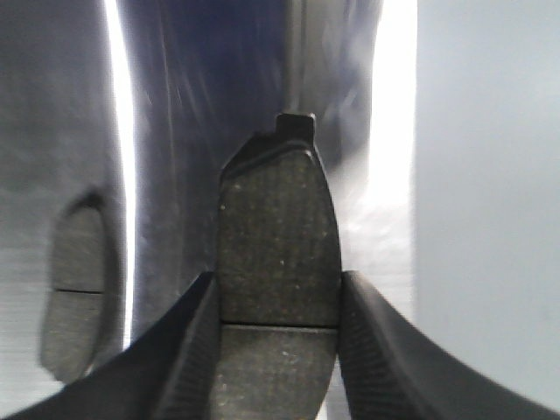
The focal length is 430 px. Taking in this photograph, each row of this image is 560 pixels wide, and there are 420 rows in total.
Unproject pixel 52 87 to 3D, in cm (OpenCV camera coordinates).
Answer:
(-14.2, -6.9, 27.2)

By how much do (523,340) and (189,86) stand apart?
1.024 meters

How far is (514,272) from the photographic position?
99.0cm

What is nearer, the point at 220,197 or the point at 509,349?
the point at 220,197

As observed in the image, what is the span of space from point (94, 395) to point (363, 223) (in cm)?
22.0

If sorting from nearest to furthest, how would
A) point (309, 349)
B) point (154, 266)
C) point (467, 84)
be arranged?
point (309, 349), point (154, 266), point (467, 84)

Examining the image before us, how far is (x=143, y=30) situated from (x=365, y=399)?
25.7 centimetres

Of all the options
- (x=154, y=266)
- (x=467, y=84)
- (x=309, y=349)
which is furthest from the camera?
(x=467, y=84)

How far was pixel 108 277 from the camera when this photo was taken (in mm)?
257

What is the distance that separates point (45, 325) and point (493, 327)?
3.260 feet

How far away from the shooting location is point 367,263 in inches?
10.52

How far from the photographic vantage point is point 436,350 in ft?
0.260

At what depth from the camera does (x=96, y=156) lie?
270 mm

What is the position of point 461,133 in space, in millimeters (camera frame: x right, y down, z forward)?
(409, -142, 974)

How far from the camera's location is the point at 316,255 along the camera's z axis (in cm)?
11.7

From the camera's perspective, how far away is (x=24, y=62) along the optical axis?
272mm

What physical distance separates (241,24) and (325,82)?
0.212 feet

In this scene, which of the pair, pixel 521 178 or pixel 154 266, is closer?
pixel 154 266

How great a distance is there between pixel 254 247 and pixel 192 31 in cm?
20.2

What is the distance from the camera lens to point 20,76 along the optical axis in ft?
0.892

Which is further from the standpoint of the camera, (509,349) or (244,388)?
(509,349)

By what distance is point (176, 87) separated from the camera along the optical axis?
0.893 feet

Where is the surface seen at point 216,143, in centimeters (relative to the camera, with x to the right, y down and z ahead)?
(-3.9, -3.3, 27.1)
